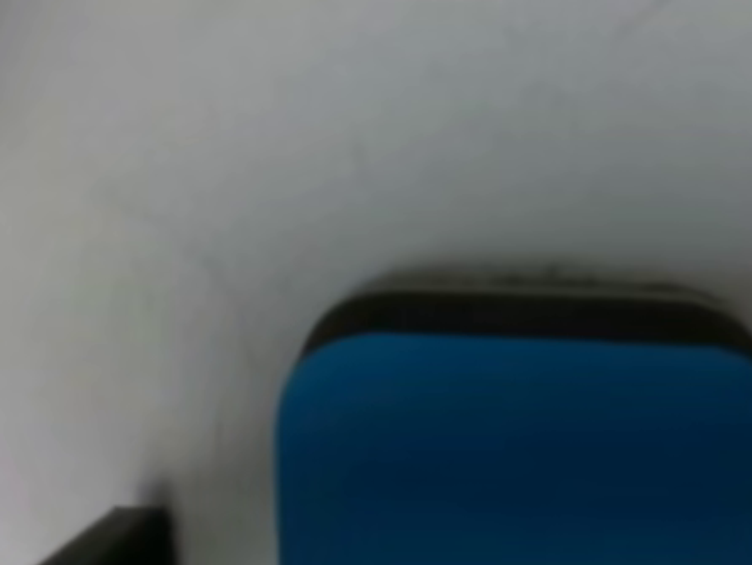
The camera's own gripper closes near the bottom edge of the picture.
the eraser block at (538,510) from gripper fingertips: 22 millimeters
